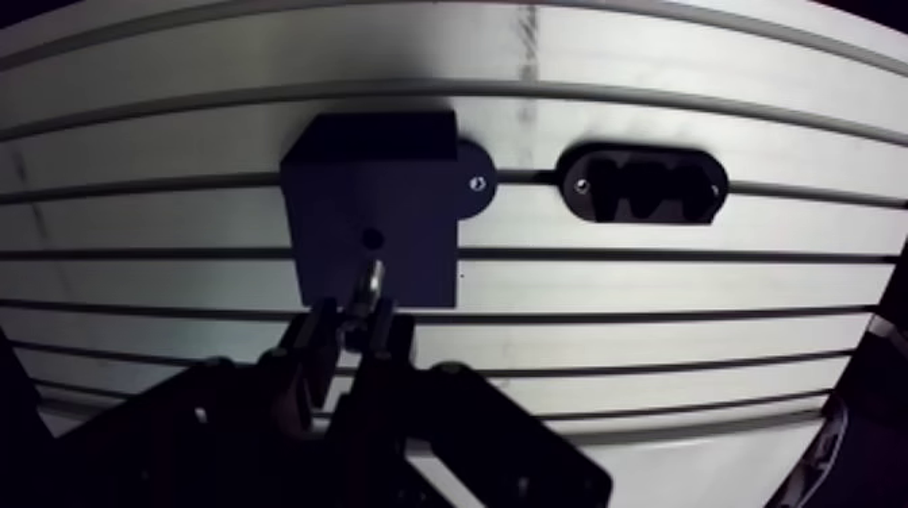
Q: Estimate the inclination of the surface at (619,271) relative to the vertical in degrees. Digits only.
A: 90
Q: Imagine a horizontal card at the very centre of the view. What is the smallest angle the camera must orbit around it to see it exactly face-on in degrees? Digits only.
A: 32
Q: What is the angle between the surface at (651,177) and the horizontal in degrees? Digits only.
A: 76
